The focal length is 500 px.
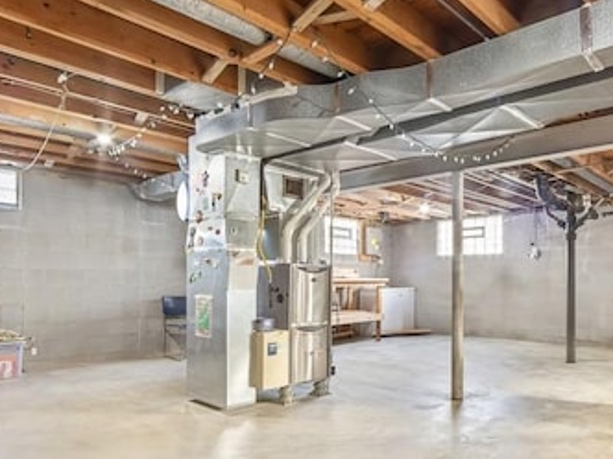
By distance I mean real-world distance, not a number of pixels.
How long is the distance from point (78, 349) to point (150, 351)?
3.04ft

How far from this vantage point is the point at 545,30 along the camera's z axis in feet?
7.40

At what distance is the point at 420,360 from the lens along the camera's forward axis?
6.26m

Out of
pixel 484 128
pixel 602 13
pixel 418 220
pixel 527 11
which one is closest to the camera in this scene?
pixel 602 13

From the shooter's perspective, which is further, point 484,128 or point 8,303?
point 8,303

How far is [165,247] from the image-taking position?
25.0 feet

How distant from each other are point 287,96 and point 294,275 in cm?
159

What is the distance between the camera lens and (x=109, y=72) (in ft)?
11.4

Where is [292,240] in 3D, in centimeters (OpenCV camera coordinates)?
(-10, 13, 459)

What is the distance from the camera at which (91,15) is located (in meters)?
3.01

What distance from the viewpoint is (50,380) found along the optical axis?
543 centimetres

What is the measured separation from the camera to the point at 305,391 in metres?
4.64

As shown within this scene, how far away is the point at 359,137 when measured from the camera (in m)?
3.84

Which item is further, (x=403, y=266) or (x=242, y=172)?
(x=403, y=266)

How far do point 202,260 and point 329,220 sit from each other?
146 cm

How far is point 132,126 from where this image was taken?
458cm

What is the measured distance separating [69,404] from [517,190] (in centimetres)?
594

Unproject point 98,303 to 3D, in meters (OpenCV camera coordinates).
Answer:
(-2.71, 1.04, 6.96)

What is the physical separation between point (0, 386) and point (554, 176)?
21.2 ft

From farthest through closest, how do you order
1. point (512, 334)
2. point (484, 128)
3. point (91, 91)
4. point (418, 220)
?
1. point (418, 220)
2. point (512, 334)
3. point (91, 91)
4. point (484, 128)

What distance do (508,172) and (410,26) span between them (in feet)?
11.8

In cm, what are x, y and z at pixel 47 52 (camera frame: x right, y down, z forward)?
(-146, -99, 327)
